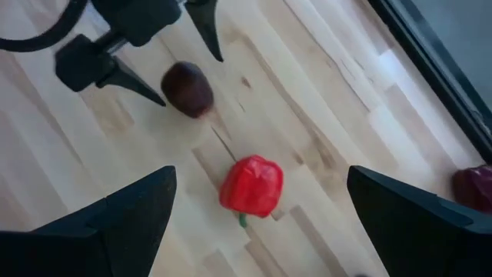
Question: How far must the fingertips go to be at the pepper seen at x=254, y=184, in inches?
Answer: The pepper seen at x=254, y=184 is 7.9 in away.

